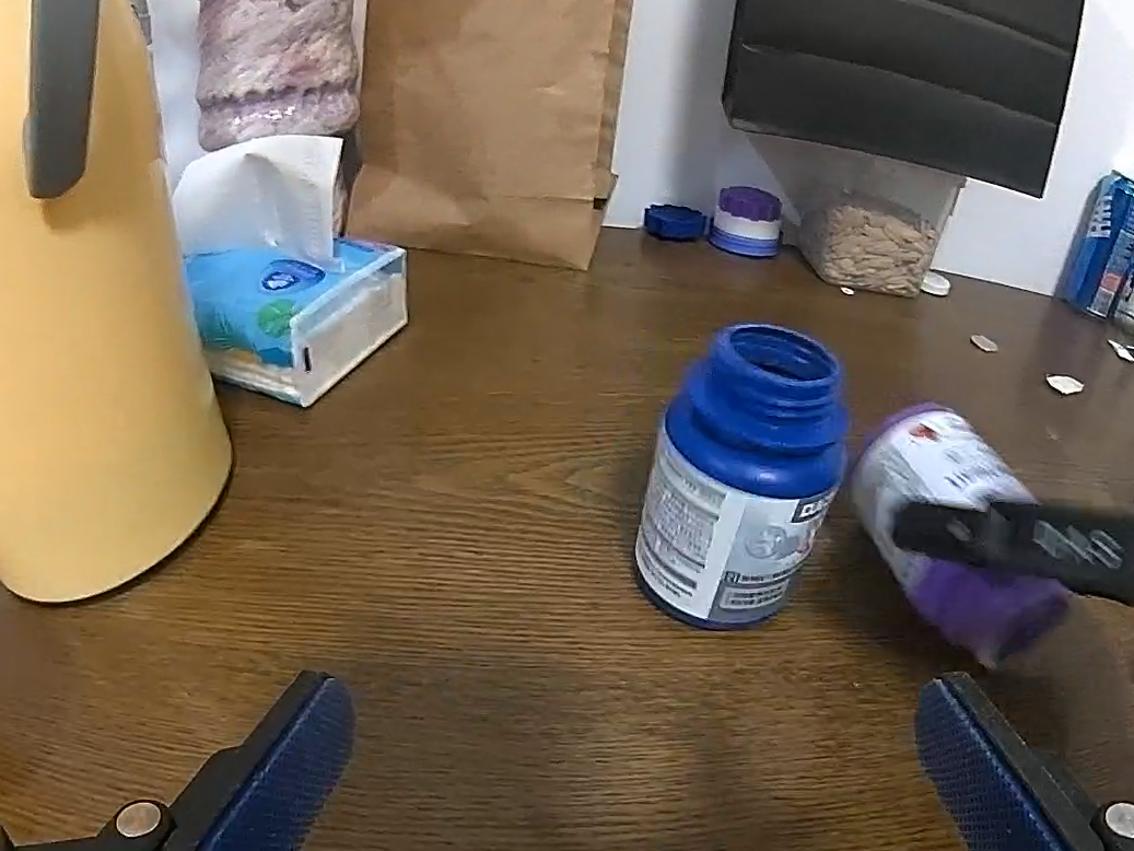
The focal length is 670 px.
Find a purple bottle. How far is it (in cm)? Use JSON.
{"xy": [925, 454], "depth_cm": 24.4}
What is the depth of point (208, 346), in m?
0.304
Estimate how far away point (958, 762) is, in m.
0.091
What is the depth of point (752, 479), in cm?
19.9
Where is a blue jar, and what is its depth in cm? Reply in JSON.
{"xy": [749, 444], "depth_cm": 19.6}
